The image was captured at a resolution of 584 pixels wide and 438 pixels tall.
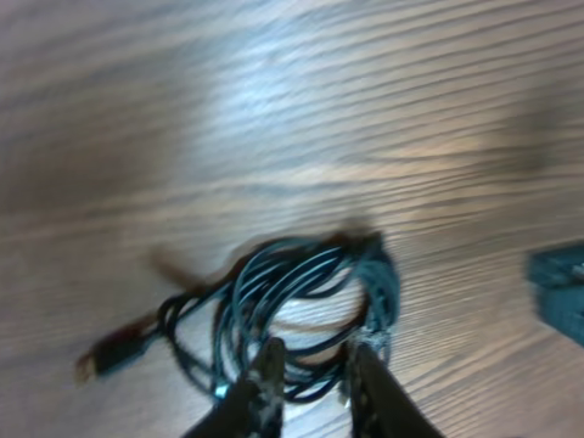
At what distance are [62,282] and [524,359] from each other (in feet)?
1.101

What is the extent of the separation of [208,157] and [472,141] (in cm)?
16.2

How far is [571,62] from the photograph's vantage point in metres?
0.243

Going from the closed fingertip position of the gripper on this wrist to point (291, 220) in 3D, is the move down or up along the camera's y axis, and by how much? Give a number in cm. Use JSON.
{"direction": "up", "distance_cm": 3.3}

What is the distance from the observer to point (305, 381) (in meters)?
0.253

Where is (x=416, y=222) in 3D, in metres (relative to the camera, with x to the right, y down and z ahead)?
(0.081, 0.002, 0.250)

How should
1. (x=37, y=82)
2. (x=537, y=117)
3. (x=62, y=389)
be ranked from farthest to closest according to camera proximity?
(x=537, y=117) > (x=62, y=389) > (x=37, y=82)

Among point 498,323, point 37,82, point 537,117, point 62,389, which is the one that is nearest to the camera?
point 37,82

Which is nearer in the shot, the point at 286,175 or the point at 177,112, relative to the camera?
the point at 177,112

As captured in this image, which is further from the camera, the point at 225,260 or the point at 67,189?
the point at 225,260

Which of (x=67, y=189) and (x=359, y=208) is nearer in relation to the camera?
(x=67, y=189)

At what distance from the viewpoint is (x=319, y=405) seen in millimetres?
273

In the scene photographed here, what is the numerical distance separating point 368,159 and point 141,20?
13.4 centimetres

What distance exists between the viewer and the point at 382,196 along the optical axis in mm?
239

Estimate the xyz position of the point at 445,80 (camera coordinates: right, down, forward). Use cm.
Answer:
(9.1, -8.2, 22.7)

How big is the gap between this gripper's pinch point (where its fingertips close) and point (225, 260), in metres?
0.141

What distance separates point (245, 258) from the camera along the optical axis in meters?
0.230

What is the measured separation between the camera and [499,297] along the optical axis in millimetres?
285

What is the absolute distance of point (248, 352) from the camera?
0.783 ft

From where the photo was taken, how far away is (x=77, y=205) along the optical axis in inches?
7.99

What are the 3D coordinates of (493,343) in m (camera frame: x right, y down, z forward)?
(0.158, 0.098, 0.296)

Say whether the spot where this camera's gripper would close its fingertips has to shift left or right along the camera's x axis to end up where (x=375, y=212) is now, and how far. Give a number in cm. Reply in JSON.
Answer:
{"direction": "right", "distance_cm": 4.5}

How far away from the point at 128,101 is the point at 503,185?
23.2cm

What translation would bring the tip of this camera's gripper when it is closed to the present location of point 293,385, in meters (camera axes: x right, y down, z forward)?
(-0.005, 0.072, 0.157)

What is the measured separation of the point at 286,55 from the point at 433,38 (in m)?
0.087

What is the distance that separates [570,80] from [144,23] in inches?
10.22

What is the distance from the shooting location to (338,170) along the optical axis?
0.228 meters
